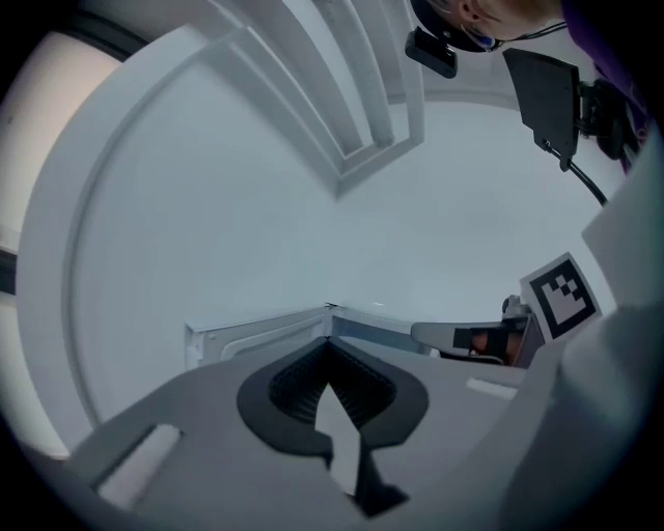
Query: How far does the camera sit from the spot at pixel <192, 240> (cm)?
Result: about 30.5 centimeters
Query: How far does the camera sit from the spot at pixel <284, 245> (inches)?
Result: about 23.3 inches
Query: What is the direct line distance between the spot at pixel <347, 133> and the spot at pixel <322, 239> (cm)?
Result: about 71.0 centimeters
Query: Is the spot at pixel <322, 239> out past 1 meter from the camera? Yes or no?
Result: no
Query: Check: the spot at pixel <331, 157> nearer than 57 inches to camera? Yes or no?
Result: yes
